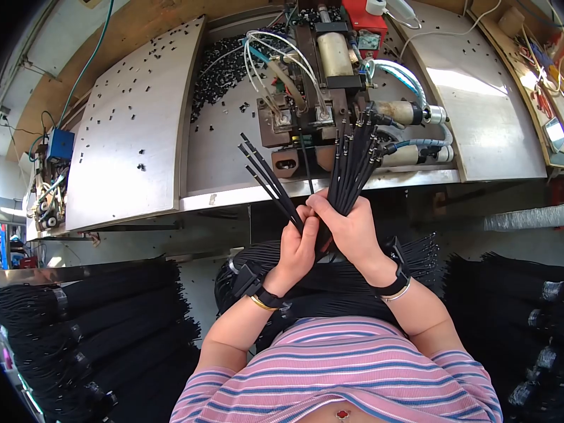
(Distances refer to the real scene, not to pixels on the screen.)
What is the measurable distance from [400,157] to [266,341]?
1.571 feet

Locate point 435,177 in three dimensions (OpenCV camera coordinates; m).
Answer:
(0.260, -0.061, 0.299)

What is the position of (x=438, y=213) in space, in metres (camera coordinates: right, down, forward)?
(0.798, 0.008, 0.899)

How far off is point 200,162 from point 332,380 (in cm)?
47.7

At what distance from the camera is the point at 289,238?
307 millimetres

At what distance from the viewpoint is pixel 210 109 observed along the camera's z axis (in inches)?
19.03

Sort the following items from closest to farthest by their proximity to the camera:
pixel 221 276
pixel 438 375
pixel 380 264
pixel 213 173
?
pixel 438 375, pixel 380 264, pixel 213 173, pixel 221 276

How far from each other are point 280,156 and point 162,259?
2.518 ft

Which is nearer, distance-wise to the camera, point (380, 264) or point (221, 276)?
point (380, 264)

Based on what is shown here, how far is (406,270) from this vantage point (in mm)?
266

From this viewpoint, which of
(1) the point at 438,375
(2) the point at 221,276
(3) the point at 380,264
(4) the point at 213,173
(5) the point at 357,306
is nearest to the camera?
(1) the point at 438,375

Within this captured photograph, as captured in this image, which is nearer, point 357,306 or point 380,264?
point 380,264

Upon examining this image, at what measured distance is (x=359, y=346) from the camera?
0.220 m

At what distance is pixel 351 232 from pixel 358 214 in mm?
24

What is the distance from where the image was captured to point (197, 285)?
1128 mm

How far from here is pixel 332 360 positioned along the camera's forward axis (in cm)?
21.3

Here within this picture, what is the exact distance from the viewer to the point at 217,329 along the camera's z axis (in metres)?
0.351

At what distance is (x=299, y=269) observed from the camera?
0.313 m

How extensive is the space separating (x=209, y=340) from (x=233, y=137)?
1.412 feet

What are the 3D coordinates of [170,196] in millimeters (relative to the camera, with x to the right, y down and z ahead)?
(-201, -28, 351)

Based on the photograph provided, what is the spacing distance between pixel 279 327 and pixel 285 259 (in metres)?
0.221

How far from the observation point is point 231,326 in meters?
0.340
